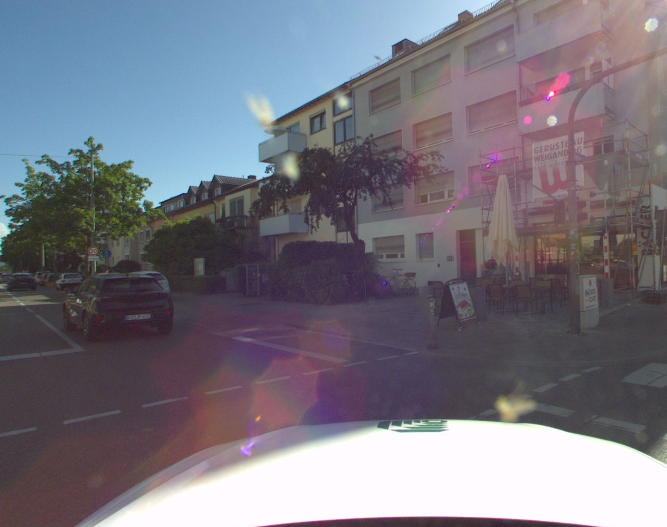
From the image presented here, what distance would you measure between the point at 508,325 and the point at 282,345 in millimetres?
5142

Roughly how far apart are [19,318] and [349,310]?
39.6ft

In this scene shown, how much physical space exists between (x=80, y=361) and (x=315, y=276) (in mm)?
8618

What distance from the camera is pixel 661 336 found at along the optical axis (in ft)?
26.5

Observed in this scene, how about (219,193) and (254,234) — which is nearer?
(254,234)

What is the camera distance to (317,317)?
13226mm

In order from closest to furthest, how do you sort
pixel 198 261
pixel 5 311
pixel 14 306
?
1. pixel 5 311
2. pixel 14 306
3. pixel 198 261

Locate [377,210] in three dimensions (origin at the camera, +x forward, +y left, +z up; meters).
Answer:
(24.57, -2.72, 3.01)

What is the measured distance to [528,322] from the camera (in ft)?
31.9

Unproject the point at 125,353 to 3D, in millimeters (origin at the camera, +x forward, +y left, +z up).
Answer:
(9249, 3929, -1727)

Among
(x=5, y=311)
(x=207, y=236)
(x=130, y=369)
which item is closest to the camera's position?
(x=130, y=369)

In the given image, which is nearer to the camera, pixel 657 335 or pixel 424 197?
pixel 657 335

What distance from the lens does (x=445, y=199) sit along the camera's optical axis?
67.1 feet

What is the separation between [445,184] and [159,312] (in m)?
14.4

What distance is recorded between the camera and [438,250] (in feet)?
67.4

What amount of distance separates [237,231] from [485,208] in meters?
24.0

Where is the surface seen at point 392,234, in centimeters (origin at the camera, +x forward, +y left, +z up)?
(2325, -338, 160)

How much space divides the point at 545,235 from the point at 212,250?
2269 cm

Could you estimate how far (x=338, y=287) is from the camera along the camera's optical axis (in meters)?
16.0

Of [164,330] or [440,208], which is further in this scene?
[440,208]

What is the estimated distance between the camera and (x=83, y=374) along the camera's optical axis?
7387 mm

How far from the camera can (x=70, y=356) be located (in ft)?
29.7

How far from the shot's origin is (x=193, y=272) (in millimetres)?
31472
